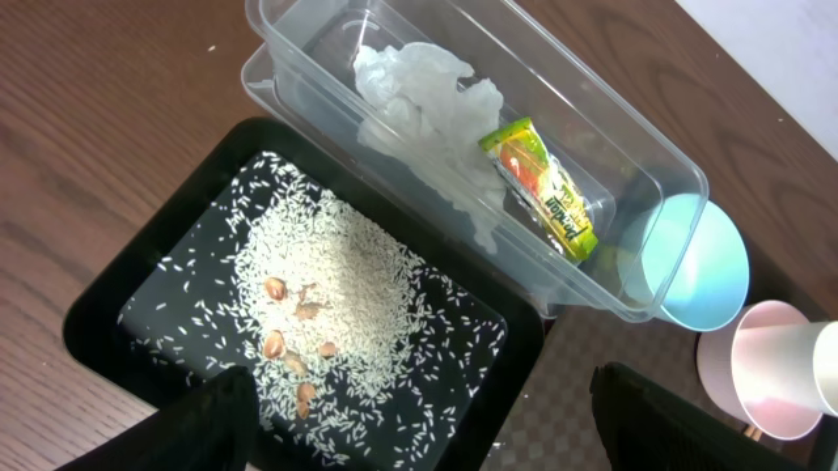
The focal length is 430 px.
- Determine whether the light blue bowl near (709,288) is within 0.8 m of the end-effector fingertips. True or false?
- True.
- How far ahead of the fingertips, along the approach axis, is the snack wrapper near (530,170)? Use meters.
- 0.278 m.
- Relative to where the hand is now, is the snack wrapper near (530,170) left or right?
- Right.
